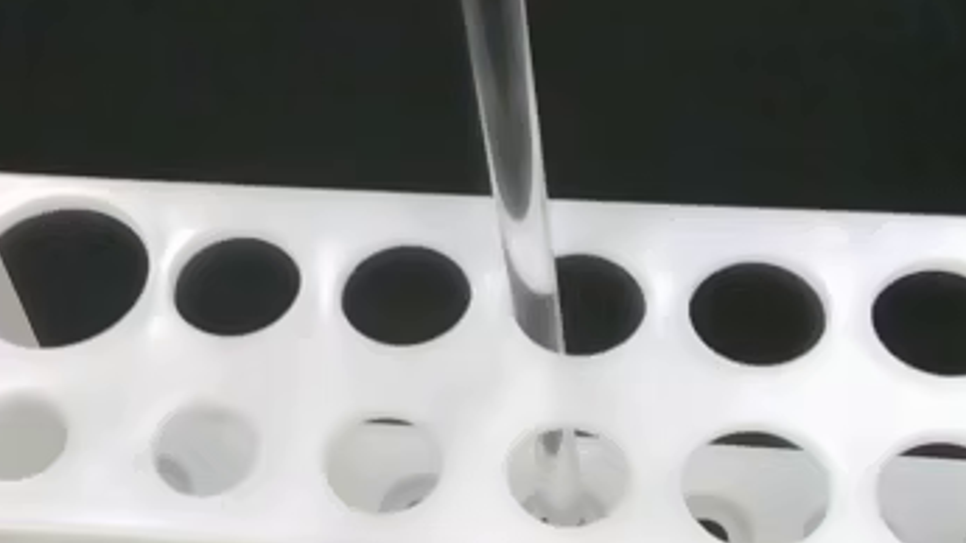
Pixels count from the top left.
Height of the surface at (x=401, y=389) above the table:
9 centimetres
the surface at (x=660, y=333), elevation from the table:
9 centimetres
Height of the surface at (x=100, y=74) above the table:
0 centimetres
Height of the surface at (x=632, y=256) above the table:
9 centimetres
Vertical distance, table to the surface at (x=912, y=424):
9 centimetres
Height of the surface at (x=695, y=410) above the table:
9 centimetres
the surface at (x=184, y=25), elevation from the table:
0 centimetres
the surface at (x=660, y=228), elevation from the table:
9 centimetres
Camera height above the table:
32 centimetres
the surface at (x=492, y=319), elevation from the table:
9 centimetres
